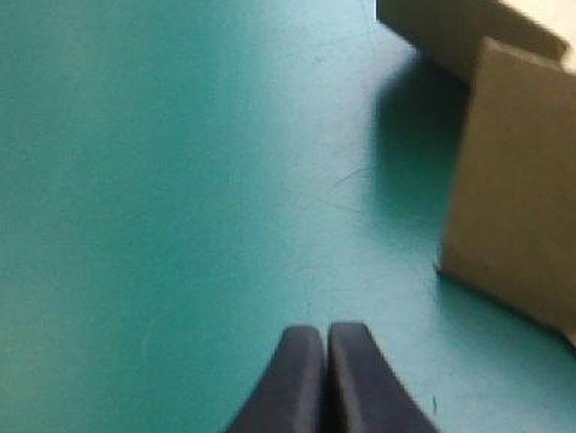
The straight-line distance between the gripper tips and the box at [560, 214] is 17.4 centimetres.
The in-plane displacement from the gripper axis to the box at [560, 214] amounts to 8.8 centimetres right and 3.4 centimetres down.
